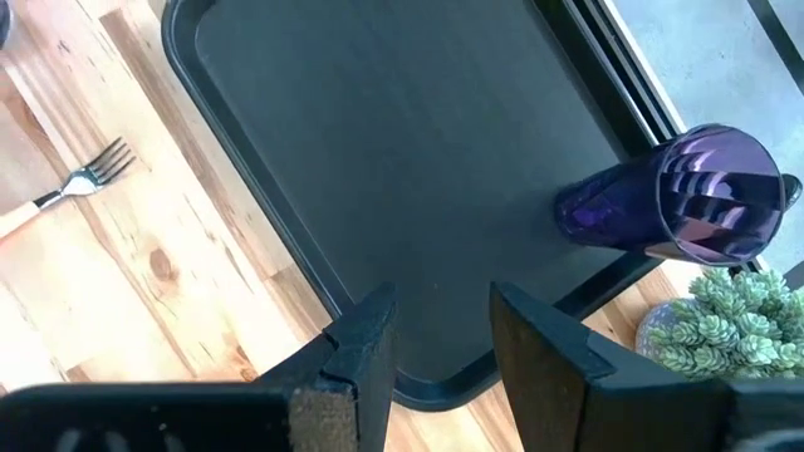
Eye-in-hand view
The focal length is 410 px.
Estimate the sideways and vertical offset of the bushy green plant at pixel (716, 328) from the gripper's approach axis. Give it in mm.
Right: 217 mm, down: 121 mm.

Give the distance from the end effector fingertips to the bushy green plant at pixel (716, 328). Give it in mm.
Roughly 296 mm.

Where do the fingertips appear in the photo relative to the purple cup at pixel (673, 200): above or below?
Below.

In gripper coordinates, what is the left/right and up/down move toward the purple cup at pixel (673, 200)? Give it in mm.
Right: 206 mm, down: 41 mm.

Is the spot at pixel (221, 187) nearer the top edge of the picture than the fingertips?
Yes.

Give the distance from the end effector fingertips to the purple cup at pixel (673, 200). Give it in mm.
Roughly 308 mm.

